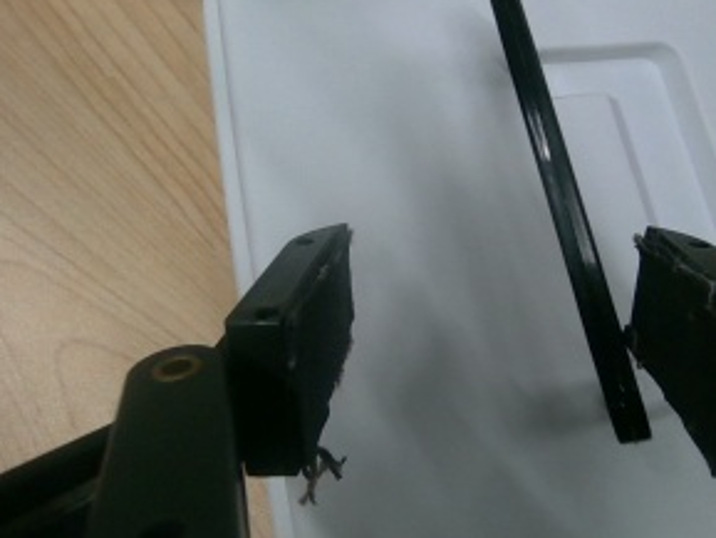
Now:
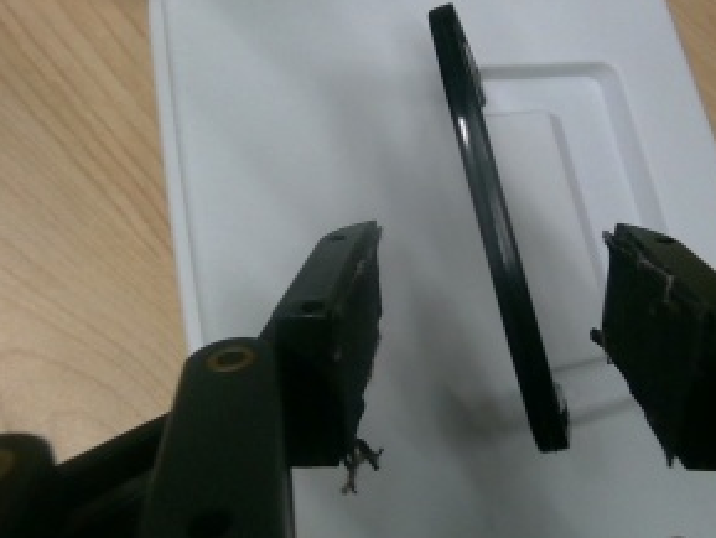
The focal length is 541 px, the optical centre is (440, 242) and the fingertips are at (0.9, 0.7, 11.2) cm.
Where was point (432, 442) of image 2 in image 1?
[491, 436]
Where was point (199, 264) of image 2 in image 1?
[255, 254]
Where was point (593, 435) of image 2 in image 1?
[666, 429]
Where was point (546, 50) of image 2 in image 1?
[604, 32]
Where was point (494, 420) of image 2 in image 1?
[564, 411]
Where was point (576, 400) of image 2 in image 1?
[644, 394]
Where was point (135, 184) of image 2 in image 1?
[190, 176]
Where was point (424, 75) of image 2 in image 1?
[480, 59]
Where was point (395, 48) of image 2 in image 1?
[449, 32]
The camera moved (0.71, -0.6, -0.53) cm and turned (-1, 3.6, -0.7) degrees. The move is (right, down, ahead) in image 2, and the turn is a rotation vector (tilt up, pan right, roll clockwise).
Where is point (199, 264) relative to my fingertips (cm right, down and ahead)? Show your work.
Same point in image 1: (255, 254)
Lens distortion: small
With the camera's turn undone = (255, 254) rotated by (1, -3.6, 0.7) degrees = (216, 242)
Parallax in y = 242 - 264 = -22 px
Pixels from centre = 242 - 242 = 0 px
Depth = (focal length * move down - pixels from centre * move ahead) / parallax = (541 * (-0.6) - 0 * (-0.53)) / (-22) = (-324.6 - 0) / (-22) = -324.6 / (-22) = 14.8 cm
Right of the camera = (x - centre x) * depth / focal length = (199 - 440) * 14.8 / 541 = -6.6 cm
Down from the camera = (y - centre y) * depth / focal length = (264 - 242) * 14.8 / 541 = 0.6 cm
From the fingertips = (right, down, depth) - fingertips = (-6.6, 0.6, 14.8) - (0.9, 0.7, 11.2) = (-7.5, -0.1, 3.6) cm
Would closing now pinch that exact spot? no
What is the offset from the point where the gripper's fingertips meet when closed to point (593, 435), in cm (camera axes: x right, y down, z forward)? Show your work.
Same point in image 1: (666, 429)
Lens distortion: small
With the camera's turn undone = (666, 429) rotated by (1, -3.6, 0.7) degrees = (624, 417)
Parallax in x = 624 - 593 = 31 px
Pixels from centre = 624 - 440 = 184 px
Depth = (focal length * move right - pixels from centre * move ahead) / parallax = (541 * 0.71 - 184 * (-0.53)) / 31 = (384.11 - (-97.52)) / 31 = 481.63 / 31 = 15.5 cm
Right of the camera = (x - centre x) * depth / focal length = (593 - 440) * 15.5 / 541 = 4.4 cm
Down from the camera = (y - centre y) * depth / focal length = (435 - 242) * 15.5 / 541 = 5.5 cm
From the fingertips = (right, down, depth) - fingertips = (4.4, 5.5, 15.5) - (0.9, 0.7, 11.2) = (3.5, 4.8, 4.3) cm
Would closing now pinch that exact spot? no
